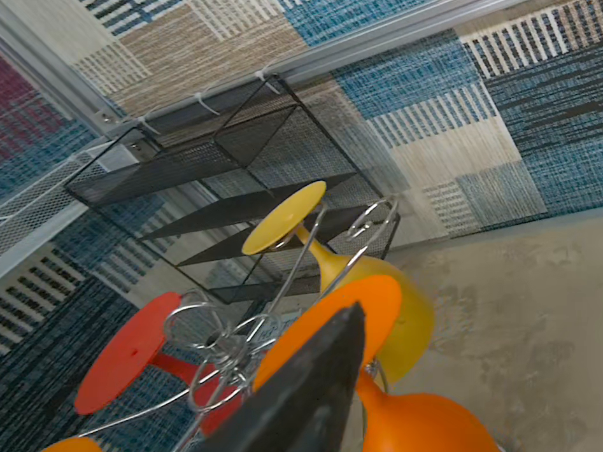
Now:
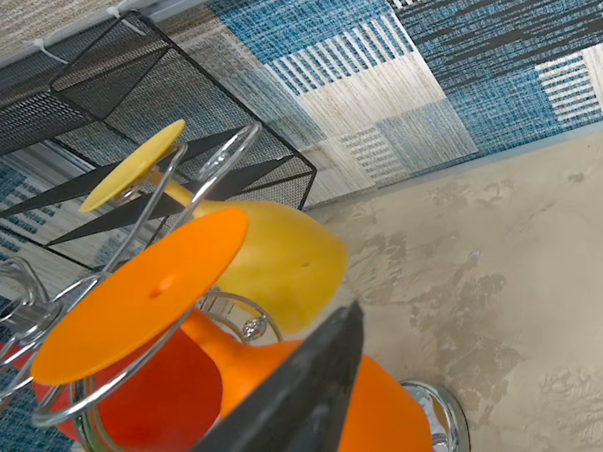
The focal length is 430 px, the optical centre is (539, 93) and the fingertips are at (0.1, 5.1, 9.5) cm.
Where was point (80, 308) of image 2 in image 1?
[274, 350]
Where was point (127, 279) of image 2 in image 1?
[305, 329]
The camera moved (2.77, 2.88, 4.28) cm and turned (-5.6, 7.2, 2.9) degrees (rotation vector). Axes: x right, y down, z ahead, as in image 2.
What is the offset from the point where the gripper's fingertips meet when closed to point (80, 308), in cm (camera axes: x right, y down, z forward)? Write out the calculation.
Same point in image 1: (274, 350)
Lens distortion: small
Corrected for the turn = (274, 350) rotated by (5.6, -7.2, -2.9) degrees = (224, 330)
Shift in x = 224 − 80 = 144 px
Pixels from centre = 224 − 539 = -315 px
Depth = (focal length × move right − pixels from centre × move ahead) ÷ shift = (430 × 2.77 − (-315) × 4.28) ÷ 144 = (1191.1 − (-1348.2)) ÷ 144 = 2539.3 ÷ 144 = 17.6 cm
Right of the camera ≈ -18.9 cm
Down from the camera ≈ 8.3 cm
From the fingertips = (right, down, depth) − fingertips = (-18.9, 8.3, 17.6) − (0.1, 5.1, 9.5) = (-19.0, 3.2, 8.1) cm
Is that point where the fingertips would close? no
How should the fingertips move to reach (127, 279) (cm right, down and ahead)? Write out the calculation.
Same point in image 1: (305, 329)
Lens distortion: small
Corrected for the turn = (305, 329) rotated by (5.6, -7.2, -2.9) degrees = (256, 305)
Shift in x = 256 − 127 = 129 px
Pixels from centre = 256 − 539 = -283 px
Depth = (focal length × move right − pixels from centre × move ahead) ÷ shift = (430 × 2.77 − (-283) × 4.28) ÷ 129 = (1191.1 − (-1211.24)) ÷ 129 = 2402.34 ÷ 129 = 18.6 cm
Right of the camera ≈ -17.9 cm
Down from the camera ≈ 7.6 cm
From the fingertips = (right, down, depth) − fingertips = (-17.9, 7.6, 18.6) − (0.1, 5.1, 9.5) = (-18.0, 2.5, 9.1) cm
Is that point where the fingertips would close? no
